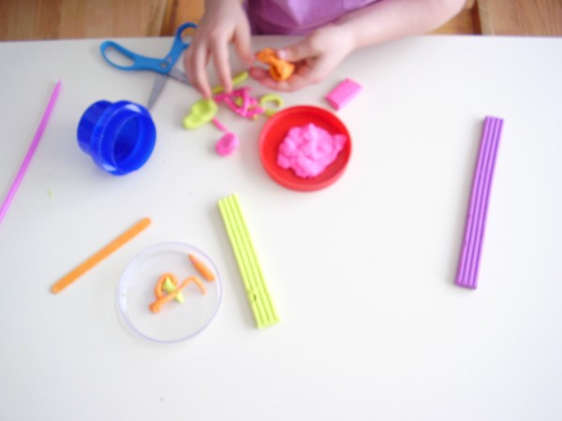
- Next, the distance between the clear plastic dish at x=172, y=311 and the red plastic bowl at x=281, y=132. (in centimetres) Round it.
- 17 cm
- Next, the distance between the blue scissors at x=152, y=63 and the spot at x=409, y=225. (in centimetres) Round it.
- 26 cm
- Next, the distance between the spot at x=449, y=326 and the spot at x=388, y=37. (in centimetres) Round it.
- 25 cm
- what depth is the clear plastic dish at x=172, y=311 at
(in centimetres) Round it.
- 51 cm
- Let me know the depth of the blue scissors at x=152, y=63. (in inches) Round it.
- 23 in
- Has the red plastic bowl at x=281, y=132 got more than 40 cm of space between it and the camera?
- yes
